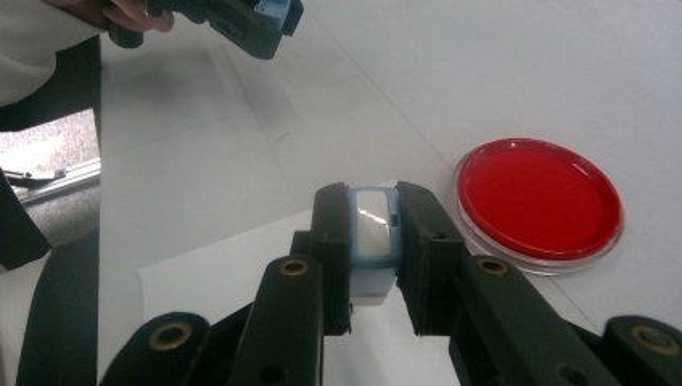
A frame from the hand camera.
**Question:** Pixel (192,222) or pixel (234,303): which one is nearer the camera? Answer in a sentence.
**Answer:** Pixel (234,303) is nearer.

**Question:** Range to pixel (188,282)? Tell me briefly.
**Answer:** Looks like 17.3 cm.

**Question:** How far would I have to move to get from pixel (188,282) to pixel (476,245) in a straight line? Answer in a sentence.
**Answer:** My estimate is 14.4 cm.

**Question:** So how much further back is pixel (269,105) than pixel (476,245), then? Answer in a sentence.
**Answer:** Depth difference is 8.6 cm.

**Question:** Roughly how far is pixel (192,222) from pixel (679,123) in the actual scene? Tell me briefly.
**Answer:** About 30.4 cm.

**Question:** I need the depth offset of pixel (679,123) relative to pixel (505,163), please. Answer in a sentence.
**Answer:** The gap is 2.9 cm.

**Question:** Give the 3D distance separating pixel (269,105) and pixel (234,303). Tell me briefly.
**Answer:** Roughly 14.9 cm.

